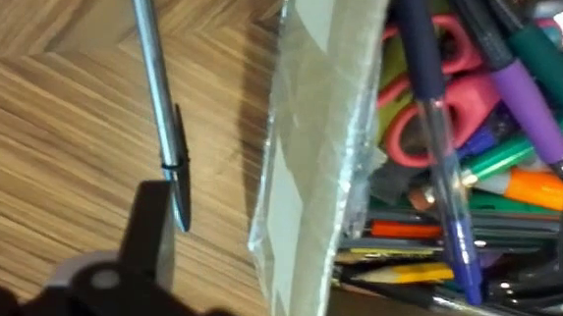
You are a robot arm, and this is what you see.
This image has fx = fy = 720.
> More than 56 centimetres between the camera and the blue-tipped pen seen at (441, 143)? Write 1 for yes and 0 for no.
0
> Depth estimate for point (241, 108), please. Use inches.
12 inches
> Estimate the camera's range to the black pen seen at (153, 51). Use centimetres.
28 centimetres
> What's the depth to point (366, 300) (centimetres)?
32 centimetres
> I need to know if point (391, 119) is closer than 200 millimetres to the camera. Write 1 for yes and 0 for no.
0
